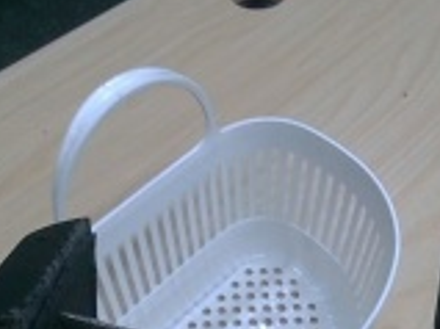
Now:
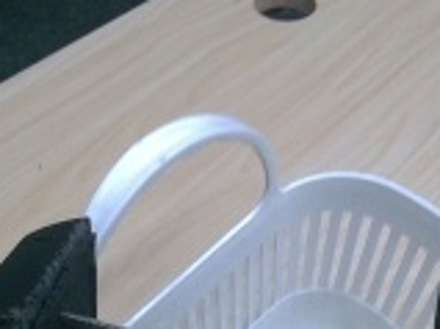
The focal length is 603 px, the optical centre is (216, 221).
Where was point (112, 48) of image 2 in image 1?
[106, 34]
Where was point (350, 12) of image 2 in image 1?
[313, 1]
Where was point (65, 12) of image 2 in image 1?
[72, 8]
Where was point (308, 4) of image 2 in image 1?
out of view
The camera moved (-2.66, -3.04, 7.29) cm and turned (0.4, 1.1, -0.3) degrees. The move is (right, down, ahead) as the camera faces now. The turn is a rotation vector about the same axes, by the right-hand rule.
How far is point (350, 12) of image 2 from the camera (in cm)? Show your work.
In image 1: (313, 1)
Lens distortion: small
Corrected for the turn = (313, 1) rotated by (-0.4, -1.1, 0.3) degrees = (302, 7)
Disparity in x = 302 - 350 = -48 px
Pixels from centre = 302 - 216 = 86 px
Depth = (focal length * move right - pixels from centre * move ahead) / disparity = (603 * (-2.66) - 86 * 7.29) / (-48) = (-1603.98 - 626.94) / (-48) = -2230.92 / (-48) = 46.5 cm
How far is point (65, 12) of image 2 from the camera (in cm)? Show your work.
In image 1: (72, 8)
Lens distortion: small
Corrected for the turn = (72, 8) rotated by (-0.4, -1.1, 0.3) degrees = (61, 11)
Disparity in x = 61 - 65 = -4 px, too small to triangulate
Depth by eye ≈ 165.4 cm
